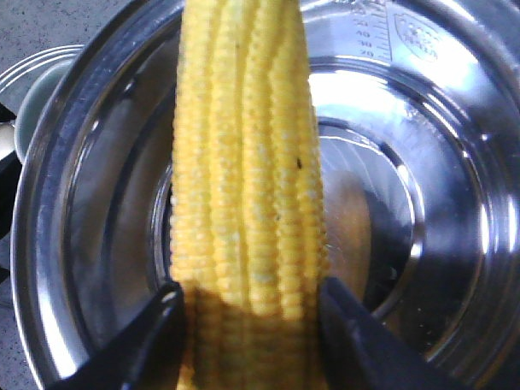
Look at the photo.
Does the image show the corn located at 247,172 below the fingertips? No.
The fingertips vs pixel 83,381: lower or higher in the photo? Higher.
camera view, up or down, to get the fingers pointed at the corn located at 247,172 Up.
